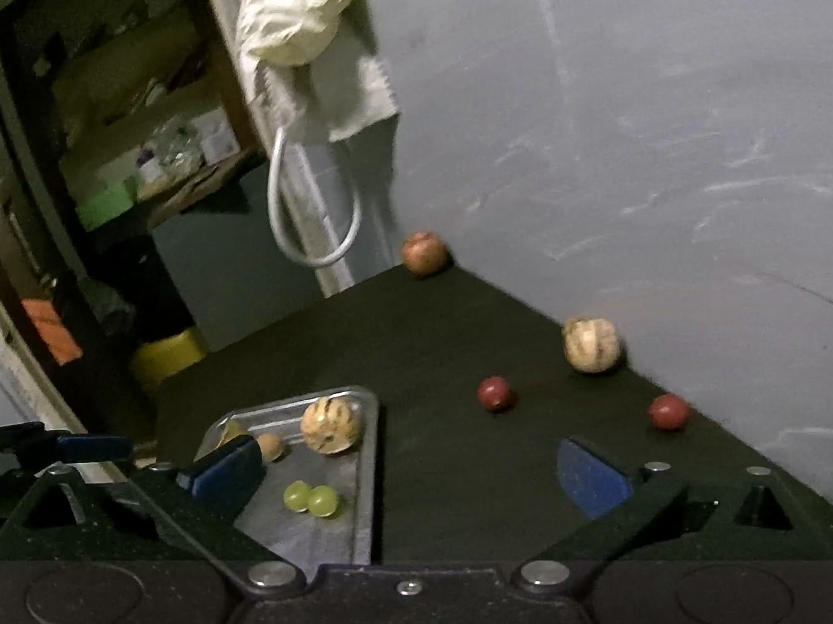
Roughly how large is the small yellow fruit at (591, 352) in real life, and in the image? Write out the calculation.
Actual span ≈ 4.8 cm
Opposite edges: (591, 319), (591, 373)
Span in the image = 373 - 319 = 54 px
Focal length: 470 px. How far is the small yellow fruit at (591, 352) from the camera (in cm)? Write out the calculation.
Depth = focal length · actual span / span in the image = 470 · 4.8 / 54 = 41.8 cm
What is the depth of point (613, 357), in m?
0.393
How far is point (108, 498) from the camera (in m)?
0.072
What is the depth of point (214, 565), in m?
0.055
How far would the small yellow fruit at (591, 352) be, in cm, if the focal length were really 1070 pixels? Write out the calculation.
Depth = focal length · actual span / span in the image = 1070 · 4.8 / 54 = 95.1 cm
